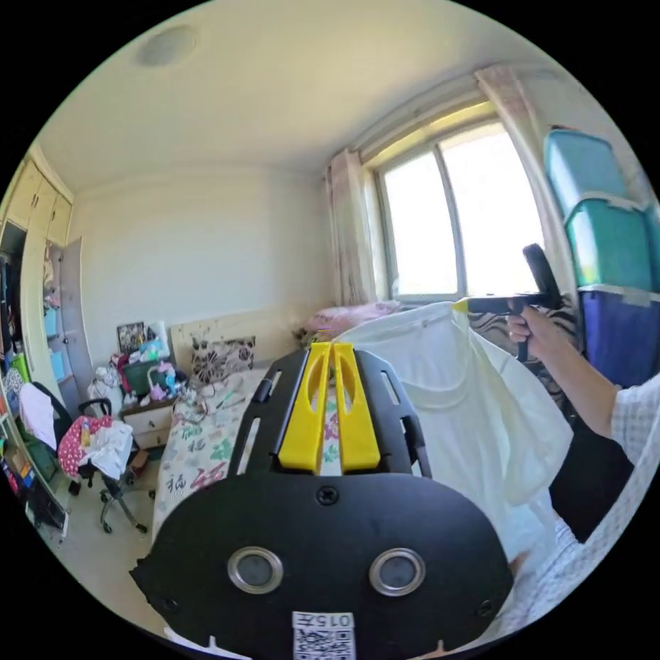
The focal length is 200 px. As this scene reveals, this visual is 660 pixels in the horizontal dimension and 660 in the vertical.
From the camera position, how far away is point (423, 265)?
168.1 centimetres

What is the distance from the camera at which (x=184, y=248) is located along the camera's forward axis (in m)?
1.688

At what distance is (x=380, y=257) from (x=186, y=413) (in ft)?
7.128

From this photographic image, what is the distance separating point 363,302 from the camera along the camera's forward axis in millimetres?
1973

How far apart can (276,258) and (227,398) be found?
1.579m

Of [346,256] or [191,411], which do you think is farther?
[346,256]

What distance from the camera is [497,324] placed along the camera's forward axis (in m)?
0.864

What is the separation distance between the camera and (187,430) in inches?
37.75

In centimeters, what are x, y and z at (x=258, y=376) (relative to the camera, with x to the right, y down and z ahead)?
(-60.2, 38.4, 160.9)

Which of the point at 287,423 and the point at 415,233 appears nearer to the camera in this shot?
the point at 287,423

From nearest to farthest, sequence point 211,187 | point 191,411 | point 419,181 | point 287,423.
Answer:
point 287,423 < point 191,411 < point 419,181 < point 211,187

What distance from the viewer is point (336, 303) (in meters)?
2.326

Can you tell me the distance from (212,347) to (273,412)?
1.901 meters

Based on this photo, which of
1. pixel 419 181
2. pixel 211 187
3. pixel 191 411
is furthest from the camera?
pixel 211 187

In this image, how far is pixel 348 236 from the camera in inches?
76.89

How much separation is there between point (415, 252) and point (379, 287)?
0.492 m

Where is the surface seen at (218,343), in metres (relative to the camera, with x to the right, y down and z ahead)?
(-1.040, 0.122, 1.716)

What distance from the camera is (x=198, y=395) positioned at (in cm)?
129.9

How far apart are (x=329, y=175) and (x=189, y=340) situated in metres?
2.401

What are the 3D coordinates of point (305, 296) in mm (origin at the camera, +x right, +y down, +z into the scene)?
(-296, -399, 2386)

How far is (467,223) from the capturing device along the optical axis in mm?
1225

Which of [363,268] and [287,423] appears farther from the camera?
[363,268]

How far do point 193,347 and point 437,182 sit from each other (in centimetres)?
260.2
